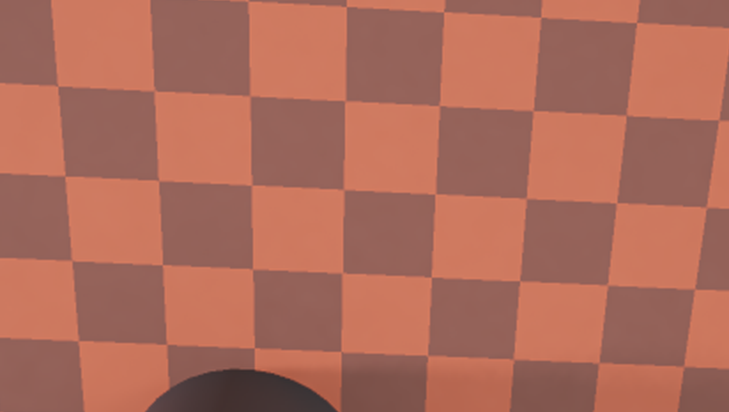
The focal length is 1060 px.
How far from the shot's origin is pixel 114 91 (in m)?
0.31

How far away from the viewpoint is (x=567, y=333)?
0.33 m

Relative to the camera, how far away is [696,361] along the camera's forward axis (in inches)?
12.82

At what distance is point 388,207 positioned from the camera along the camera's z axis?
1.036 feet

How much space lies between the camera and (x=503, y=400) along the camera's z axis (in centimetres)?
33.6

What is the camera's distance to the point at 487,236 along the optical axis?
1.038ft

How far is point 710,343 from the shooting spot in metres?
0.32
